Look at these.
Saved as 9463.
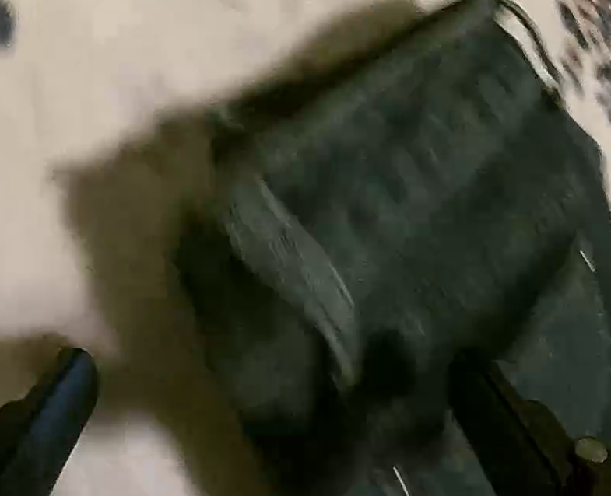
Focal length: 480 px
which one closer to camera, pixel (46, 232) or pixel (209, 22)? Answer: pixel (46, 232)
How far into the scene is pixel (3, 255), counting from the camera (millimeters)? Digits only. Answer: 102
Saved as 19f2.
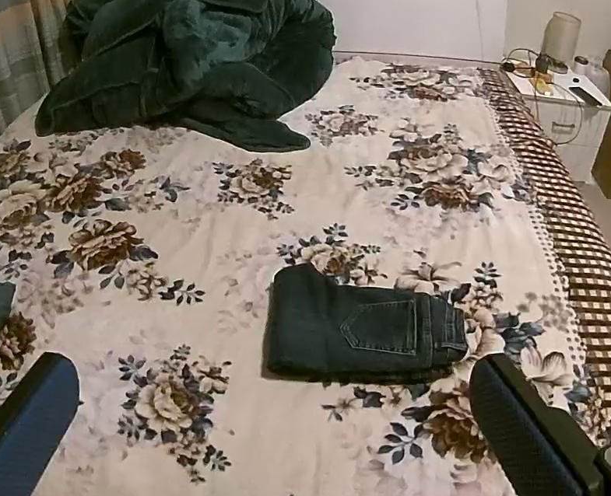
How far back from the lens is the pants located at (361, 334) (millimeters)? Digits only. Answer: 766
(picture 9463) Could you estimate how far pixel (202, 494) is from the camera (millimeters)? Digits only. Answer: 121
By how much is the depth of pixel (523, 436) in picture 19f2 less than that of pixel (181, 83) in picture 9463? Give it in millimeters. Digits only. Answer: 25
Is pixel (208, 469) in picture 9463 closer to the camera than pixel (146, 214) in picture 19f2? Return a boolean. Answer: true
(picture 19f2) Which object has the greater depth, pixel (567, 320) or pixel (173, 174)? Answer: pixel (173, 174)
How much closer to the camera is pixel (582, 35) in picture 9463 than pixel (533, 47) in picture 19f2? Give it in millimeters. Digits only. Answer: 1575
